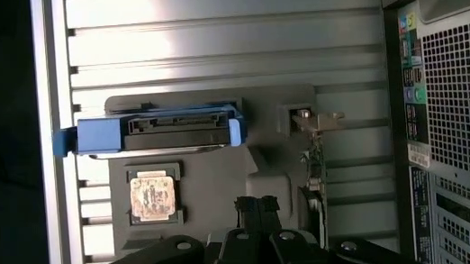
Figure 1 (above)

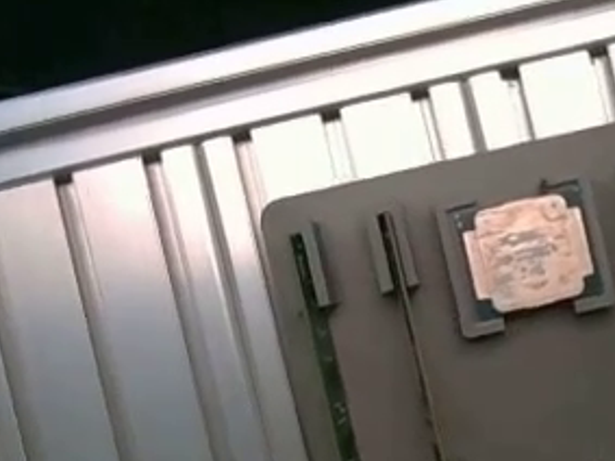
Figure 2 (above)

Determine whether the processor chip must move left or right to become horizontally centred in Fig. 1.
Right.
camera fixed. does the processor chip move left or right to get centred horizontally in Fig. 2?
Left.
